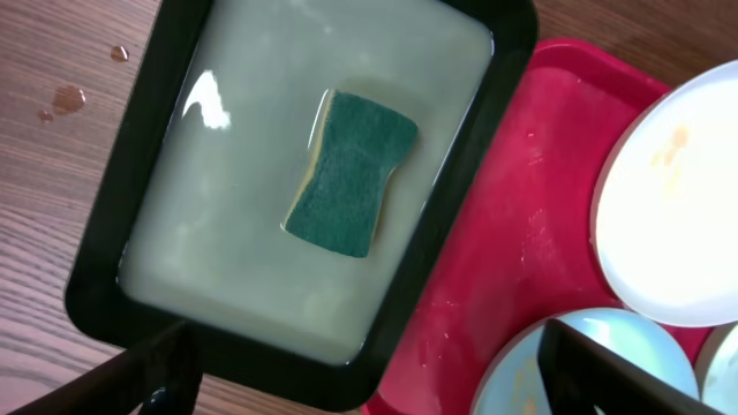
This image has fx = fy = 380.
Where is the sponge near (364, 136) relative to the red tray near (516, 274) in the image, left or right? Left.
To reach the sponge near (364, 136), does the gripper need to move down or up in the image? Up.
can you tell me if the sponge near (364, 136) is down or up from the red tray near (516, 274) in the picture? Up.
